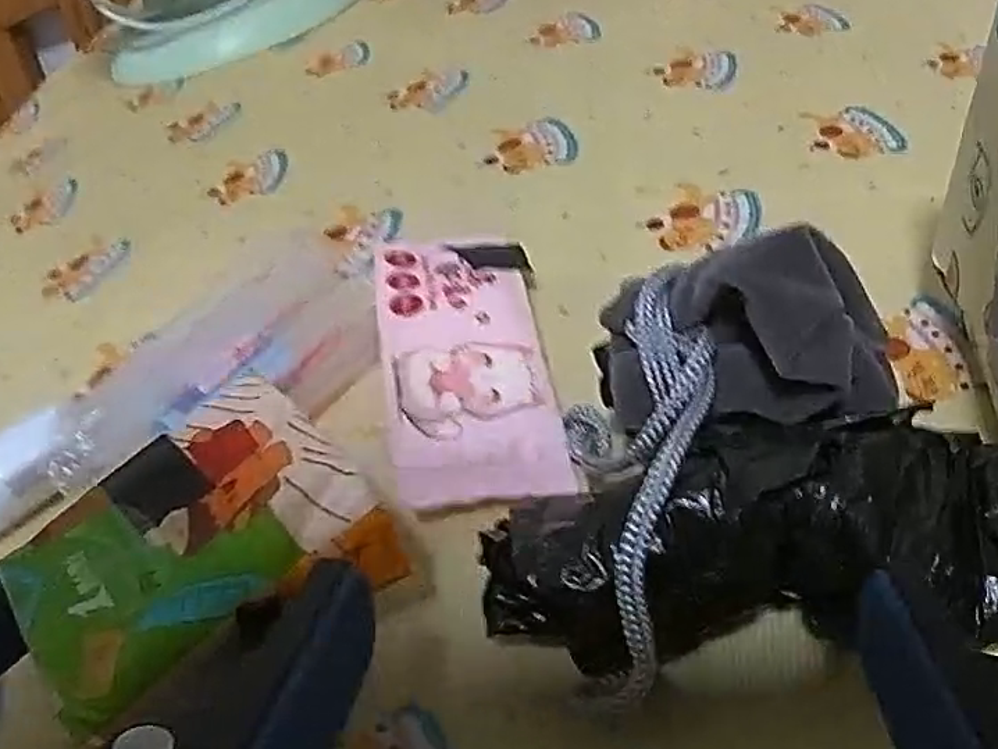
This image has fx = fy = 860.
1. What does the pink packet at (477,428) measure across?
around 0.040 m
